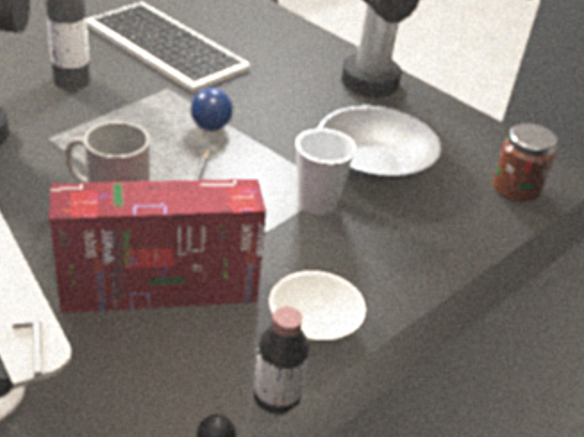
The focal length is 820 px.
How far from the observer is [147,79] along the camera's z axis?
4.581 feet

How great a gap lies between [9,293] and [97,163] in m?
0.300

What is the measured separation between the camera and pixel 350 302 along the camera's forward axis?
99.3 centimetres

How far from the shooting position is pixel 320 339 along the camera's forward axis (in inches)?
36.48

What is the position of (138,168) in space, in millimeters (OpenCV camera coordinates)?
(-196, -64, 1051)

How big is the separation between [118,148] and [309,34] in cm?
60.1

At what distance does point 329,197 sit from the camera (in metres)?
1.130

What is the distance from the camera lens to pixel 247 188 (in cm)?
94.2

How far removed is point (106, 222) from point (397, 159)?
540mm

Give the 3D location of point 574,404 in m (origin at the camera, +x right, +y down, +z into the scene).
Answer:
(0.254, 0.167, 0.744)

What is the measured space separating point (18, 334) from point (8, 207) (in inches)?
16.00

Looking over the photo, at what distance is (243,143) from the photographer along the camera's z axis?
1.272 meters

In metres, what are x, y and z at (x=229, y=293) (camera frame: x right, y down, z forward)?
(-0.075, 0.090, 0.983)

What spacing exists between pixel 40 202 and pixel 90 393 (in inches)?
13.60

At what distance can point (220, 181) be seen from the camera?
94.8 centimetres

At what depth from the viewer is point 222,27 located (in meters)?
1.573

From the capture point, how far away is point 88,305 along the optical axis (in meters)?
0.954
